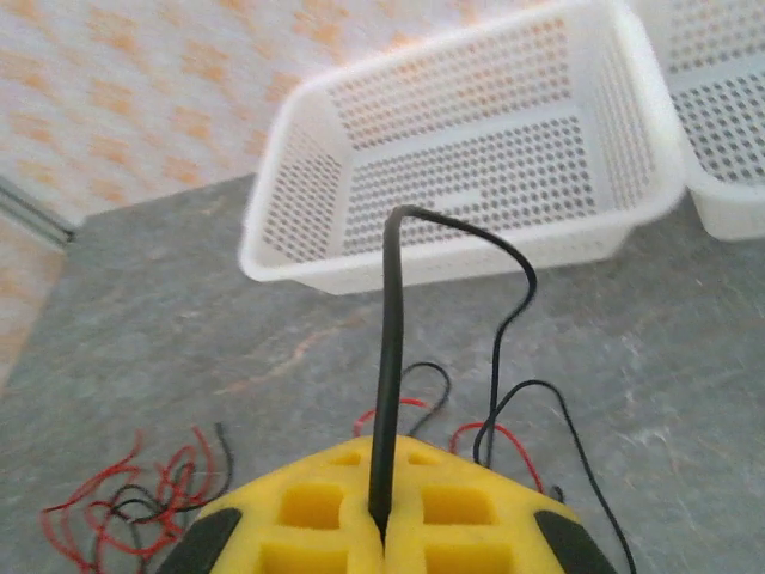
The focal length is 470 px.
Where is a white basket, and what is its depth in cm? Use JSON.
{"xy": [530, 126], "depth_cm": 49.8}
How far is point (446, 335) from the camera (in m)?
0.420
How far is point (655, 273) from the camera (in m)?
0.381
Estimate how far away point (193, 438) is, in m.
0.462
